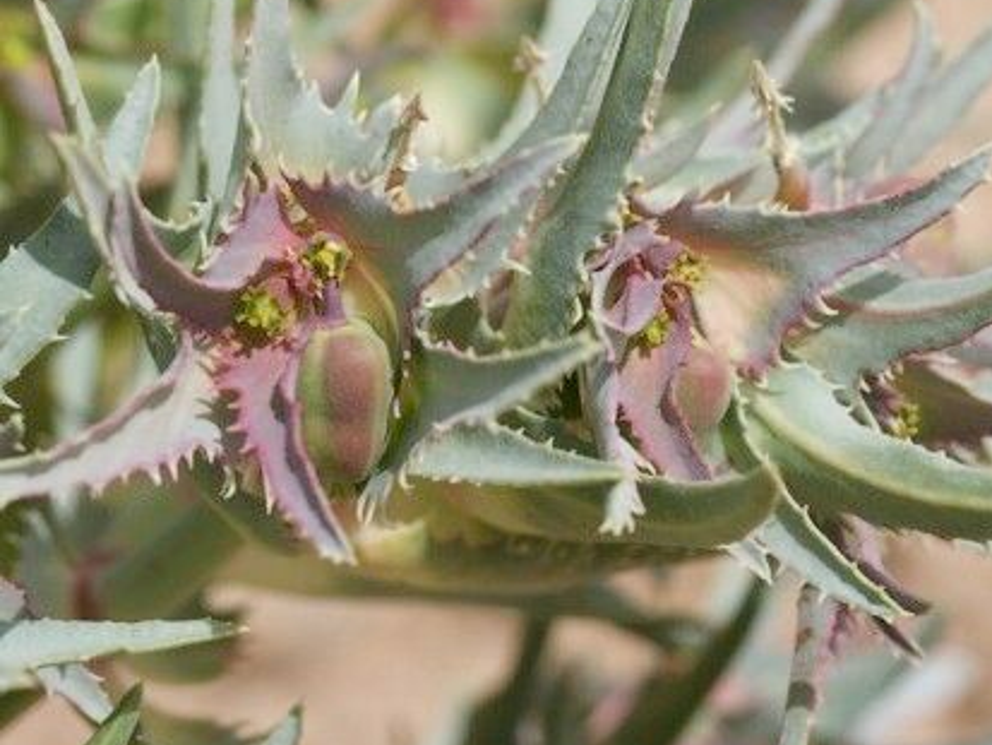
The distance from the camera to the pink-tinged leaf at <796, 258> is 12.7 centimeters.
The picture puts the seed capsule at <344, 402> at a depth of 12.6 centimeters.
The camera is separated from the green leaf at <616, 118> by 12.4 centimeters.
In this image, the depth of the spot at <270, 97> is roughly 12.7 centimeters.
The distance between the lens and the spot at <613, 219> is 12.4 centimeters.
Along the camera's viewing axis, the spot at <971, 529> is 12.3 centimeters out.
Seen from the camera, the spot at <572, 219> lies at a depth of 12.5 centimeters.
